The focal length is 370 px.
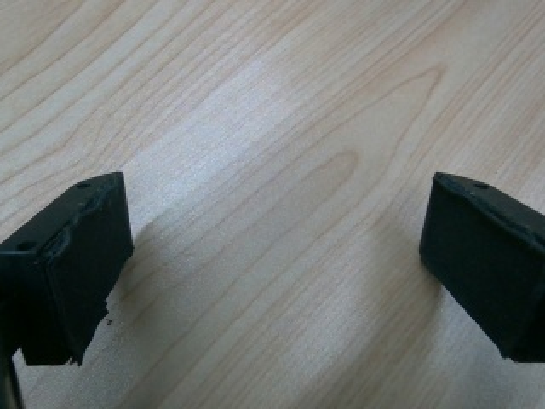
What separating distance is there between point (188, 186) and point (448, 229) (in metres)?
0.070

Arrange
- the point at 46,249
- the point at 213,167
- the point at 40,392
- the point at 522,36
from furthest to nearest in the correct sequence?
the point at 522,36
the point at 213,167
the point at 40,392
the point at 46,249

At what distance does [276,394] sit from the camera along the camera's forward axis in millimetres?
88

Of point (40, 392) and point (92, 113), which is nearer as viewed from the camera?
point (40, 392)

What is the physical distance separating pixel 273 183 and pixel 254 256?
0.023 m

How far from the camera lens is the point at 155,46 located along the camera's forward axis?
130 millimetres

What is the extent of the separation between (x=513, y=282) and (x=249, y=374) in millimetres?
60

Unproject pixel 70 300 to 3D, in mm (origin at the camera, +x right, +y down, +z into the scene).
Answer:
(-37, 18, 65)

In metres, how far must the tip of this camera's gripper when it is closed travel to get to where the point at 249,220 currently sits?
0.011

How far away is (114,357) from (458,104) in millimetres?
130

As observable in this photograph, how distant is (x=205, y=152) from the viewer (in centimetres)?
11.3

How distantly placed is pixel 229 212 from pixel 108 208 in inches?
1.39

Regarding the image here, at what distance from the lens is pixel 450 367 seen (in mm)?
93

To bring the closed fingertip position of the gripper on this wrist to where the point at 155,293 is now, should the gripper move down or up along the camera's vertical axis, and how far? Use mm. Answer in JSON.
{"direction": "down", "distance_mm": 28}

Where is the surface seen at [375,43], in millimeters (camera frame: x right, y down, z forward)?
(37, -59, 137)

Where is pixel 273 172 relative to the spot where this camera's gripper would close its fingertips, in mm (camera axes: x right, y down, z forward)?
(1, -5, 4)

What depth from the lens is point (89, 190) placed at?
8.0cm

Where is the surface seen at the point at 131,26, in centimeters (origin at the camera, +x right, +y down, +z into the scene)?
(-5.2, -6.6, 13.3)

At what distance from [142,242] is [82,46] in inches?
3.11

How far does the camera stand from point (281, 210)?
0.107 m

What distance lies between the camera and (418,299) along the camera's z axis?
9.9 centimetres

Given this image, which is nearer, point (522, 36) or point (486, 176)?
point (486, 176)

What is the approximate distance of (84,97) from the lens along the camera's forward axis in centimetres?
11.9

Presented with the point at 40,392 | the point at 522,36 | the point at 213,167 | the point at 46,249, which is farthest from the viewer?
the point at 522,36

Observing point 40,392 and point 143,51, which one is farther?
point 143,51

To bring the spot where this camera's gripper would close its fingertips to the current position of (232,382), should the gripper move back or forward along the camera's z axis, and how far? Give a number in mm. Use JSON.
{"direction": "back", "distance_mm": 20}

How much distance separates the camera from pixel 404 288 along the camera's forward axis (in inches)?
3.94
